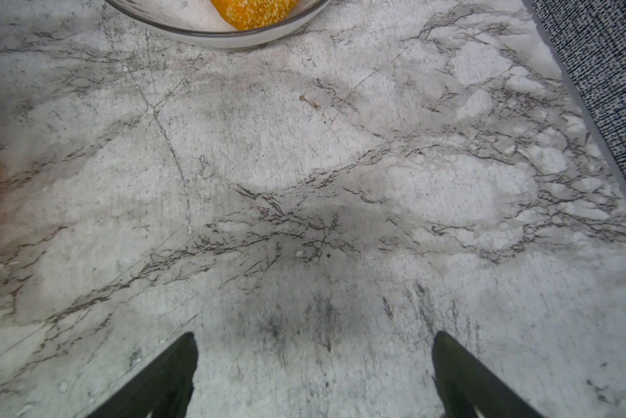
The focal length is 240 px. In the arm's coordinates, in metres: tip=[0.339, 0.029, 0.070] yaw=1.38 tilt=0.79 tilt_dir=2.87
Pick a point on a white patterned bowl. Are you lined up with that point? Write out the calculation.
White patterned bowl: pixel (188, 21)
Where the gripper would land if lowered vertically: (310, 331)
Offset right in the image ≈ -0.103 m
Offset up in the image ≈ 0.216 m
Image right, in the arm's axes = (cos(yaw), sin(yaw)) = (cos(1.38), sin(1.38)) = (0.190, 0.982)
Image up, in the arm's axes = (-sin(yaw), cos(yaw)) = (-0.982, 0.190)
Move = offset right × image right + offset up × image up = -0.103 × (0.190, 0.982) + 0.216 × (-0.982, 0.190) = (-0.232, -0.060) m
Target = tip + move = (0.339, 0.029) + (-0.232, -0.060) = (0.107, -0.031) m
Distance to move = √((-0.232)² + (-0.060)²) = 0.240 m
Lined up (within 0.02 m)? 0.240 ≥ 0.02, so no
